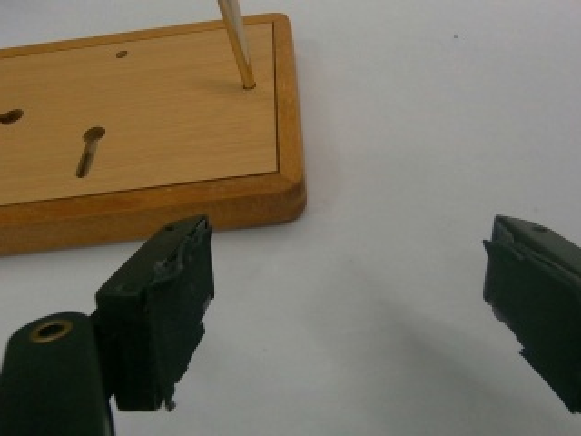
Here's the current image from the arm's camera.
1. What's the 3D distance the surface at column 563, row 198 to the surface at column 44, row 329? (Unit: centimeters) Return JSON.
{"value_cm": 17.0}
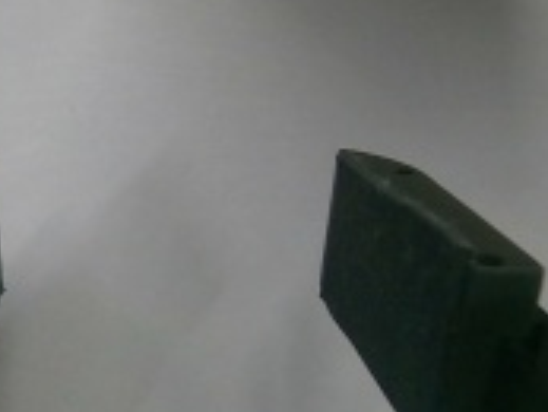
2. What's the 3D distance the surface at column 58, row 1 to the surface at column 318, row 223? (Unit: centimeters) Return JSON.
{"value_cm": 7.9}
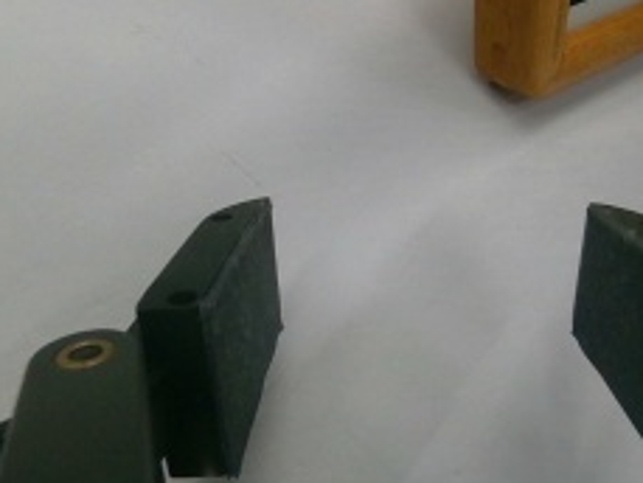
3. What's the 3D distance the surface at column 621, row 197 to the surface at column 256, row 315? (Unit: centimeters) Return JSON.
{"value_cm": 10.5}
